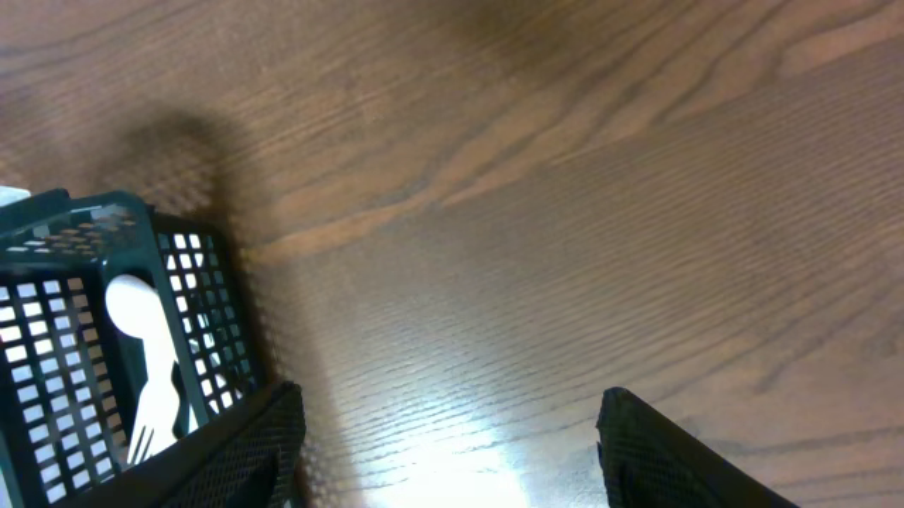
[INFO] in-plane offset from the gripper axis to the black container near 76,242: 0.231 m left, 0.040 m down
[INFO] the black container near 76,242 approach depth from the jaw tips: 0.185 m
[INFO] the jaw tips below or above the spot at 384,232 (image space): below
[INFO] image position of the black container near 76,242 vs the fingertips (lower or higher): higher
